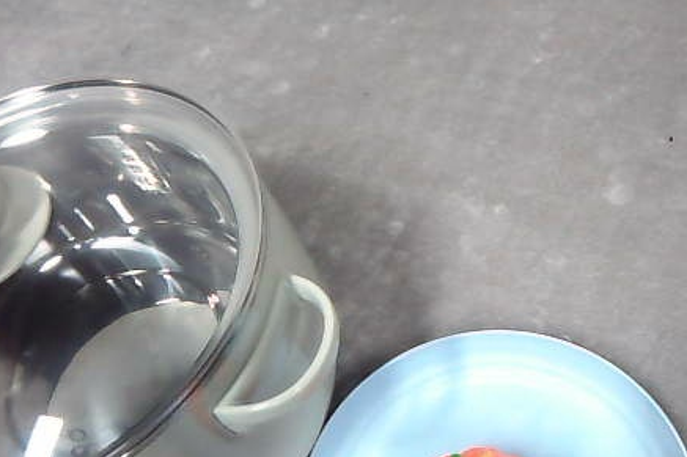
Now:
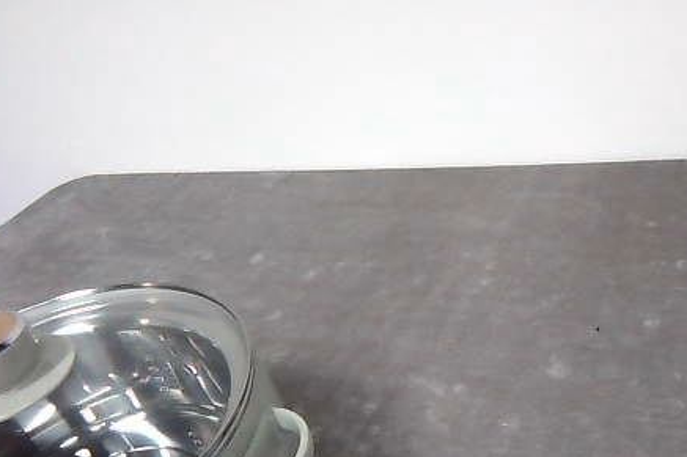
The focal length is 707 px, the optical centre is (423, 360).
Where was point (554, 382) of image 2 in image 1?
[611, 210]
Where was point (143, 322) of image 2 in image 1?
[126, 133]
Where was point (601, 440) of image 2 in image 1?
[658, 290]
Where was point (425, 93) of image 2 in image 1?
out of view
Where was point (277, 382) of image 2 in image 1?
[288, 182]
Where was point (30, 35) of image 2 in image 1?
out of view
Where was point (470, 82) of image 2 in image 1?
out of view
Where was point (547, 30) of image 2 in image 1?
out of view
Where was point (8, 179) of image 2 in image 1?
out of view
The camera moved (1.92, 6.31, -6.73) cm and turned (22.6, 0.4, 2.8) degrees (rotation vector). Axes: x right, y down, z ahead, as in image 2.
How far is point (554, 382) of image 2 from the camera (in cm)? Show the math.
Match in image 1: (611, 210)
Lens distortion: small
Corrected for the turn = (611, 210) rotated by (-22.6, -0.4, -2.8) degrees = (604, 484)
Shift in y = 484 - 382 = 102 px
Pixels from centre = 484 - 360 = 124 px
Depth = (focal length · move down - pixels from centre · move ahead) / shift = (707 · 6.31 - 124 · (-6.73)) / 102 = (4461.17 - (-834.52)) / 102 = 5295.69 / 102 = 51.9 cm
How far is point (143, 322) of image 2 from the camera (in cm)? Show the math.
Match in image 1: (126, 133)
Lens distortion: small
Corrected for the turn = (126, 133) rotated by (-22.6, -0.4, -2.8) degrees = (129, 433)
Shift in y = 433 - 322 = 111 px
Pixels from centre = 433 - 360 = 73 px
Depth = (focal length · move down - pixels from centre · move ahead) / shift = (707 · 6.31 - 73 · (-6.73)) / 111 = (4461.17 - (-491.29)) / 111 = 4952.46 / 111 = 44.6 cm
